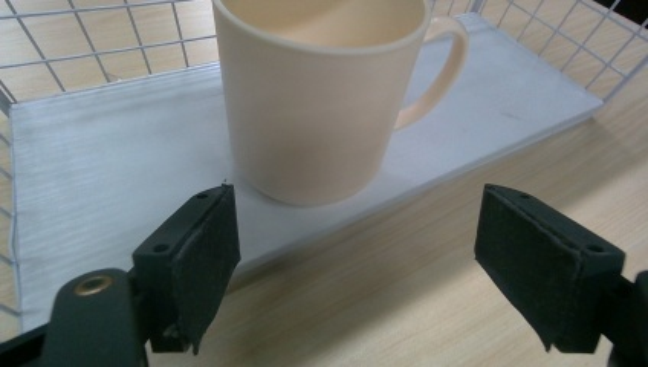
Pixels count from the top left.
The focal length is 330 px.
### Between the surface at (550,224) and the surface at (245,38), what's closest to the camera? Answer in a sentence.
The surface at (550,224) sits closer.

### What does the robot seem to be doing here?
Probably reaching for a mug

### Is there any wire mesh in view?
Yes, near the top and left

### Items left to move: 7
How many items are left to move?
There are 7 items left to move.

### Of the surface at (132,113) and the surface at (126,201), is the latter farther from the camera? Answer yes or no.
no

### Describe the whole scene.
A plain cream mug with a handle stands on a flat, light grey surface bordered by wire mesh. Around it is a pale wood-grain surface. Two dark gripper fingers reach in from the lower left and right, with nothing between their tips.

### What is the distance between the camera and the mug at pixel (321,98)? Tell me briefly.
Close to 11.7 cm.

